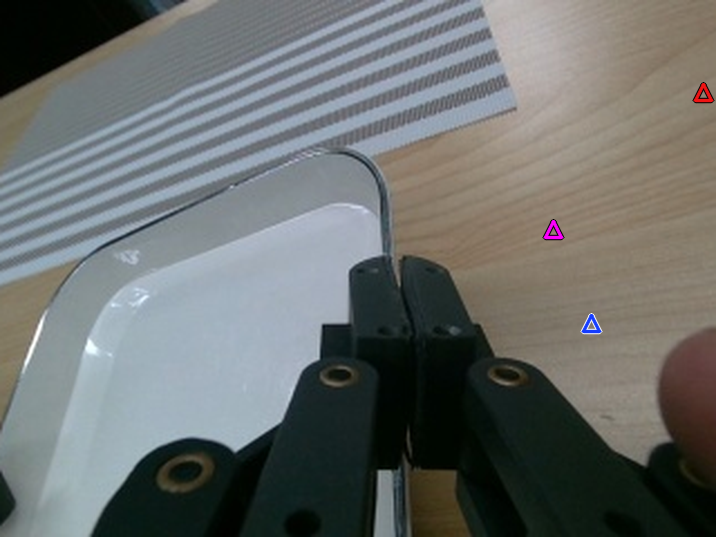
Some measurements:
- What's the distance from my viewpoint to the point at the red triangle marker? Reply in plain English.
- Close to 7.0 in.
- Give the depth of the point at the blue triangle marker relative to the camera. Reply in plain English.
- About 5.9 in from the camera.
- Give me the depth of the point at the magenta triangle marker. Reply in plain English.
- The camera is 6.8 in from the point at the magenta triangle marker.
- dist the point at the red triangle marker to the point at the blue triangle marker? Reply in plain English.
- Around 4.0 in, point to point.
